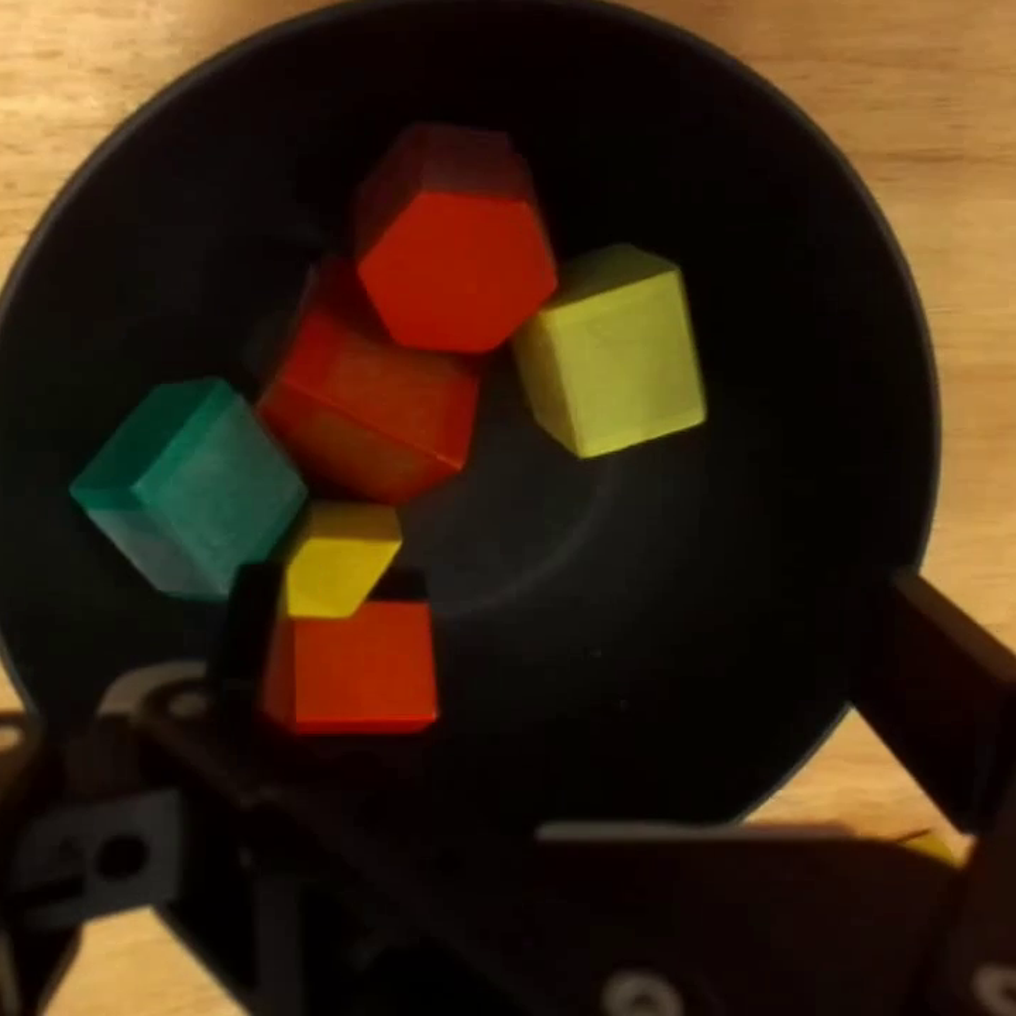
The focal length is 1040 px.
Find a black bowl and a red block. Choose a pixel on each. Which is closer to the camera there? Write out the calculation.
Black bowl: pixel (652, 569), depth ≈ 23.4 cm
Red block: pixel (452, 242), depth ≈ 18.5 cm
Comparison: 18.5 < 23.4
Answer: red block
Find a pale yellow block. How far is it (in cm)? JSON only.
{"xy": [603, 350], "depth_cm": 19.7}
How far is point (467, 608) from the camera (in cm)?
24.8
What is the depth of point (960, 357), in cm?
24.8
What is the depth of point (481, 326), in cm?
19.8
